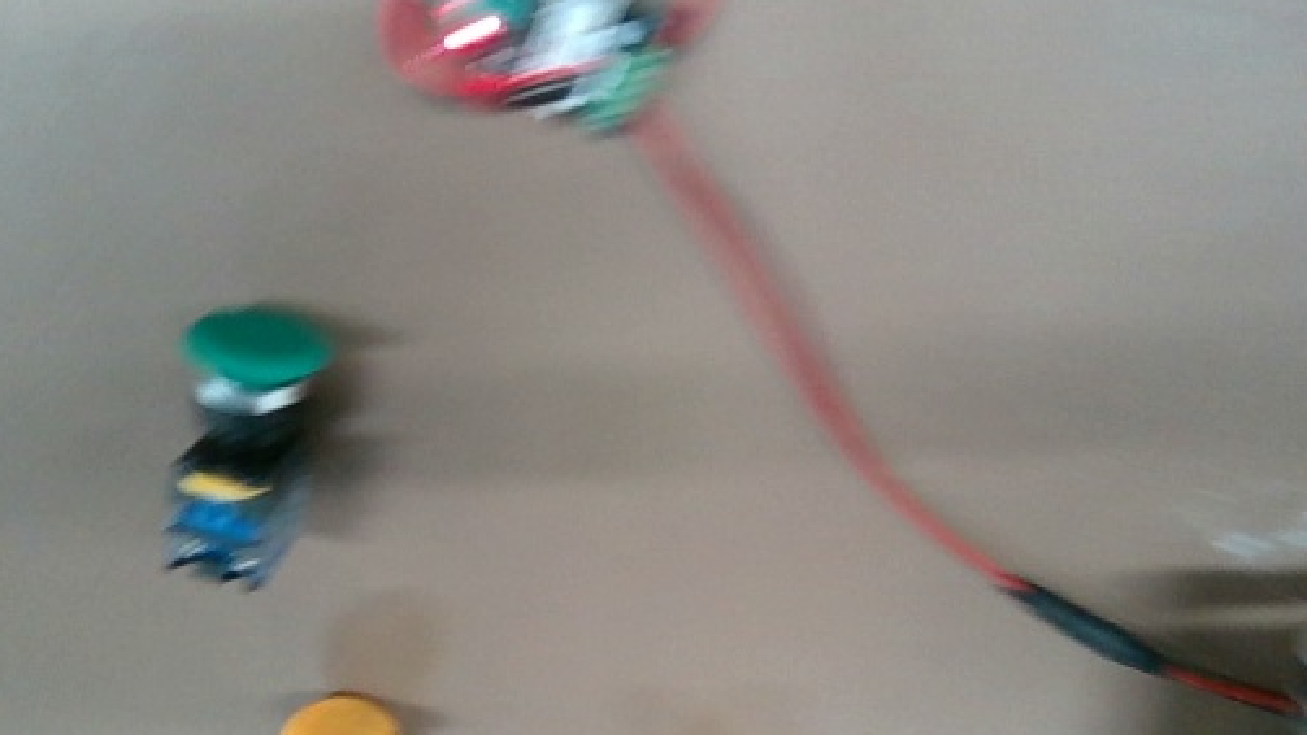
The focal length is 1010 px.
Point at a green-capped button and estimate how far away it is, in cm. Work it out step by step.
Pixel: (258, 346)
Edge pixels: (185, 348), (331, 348)
Span in pixels = 331 - 185 = 146 px
True span ≈ 4.0 cm
Distance from the camera = focal length * true span / span in pixels = 1010 * 4.0 / 146 = 27.7 cm
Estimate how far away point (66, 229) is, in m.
0.30
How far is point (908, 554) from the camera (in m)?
0.32
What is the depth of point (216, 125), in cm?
28.1
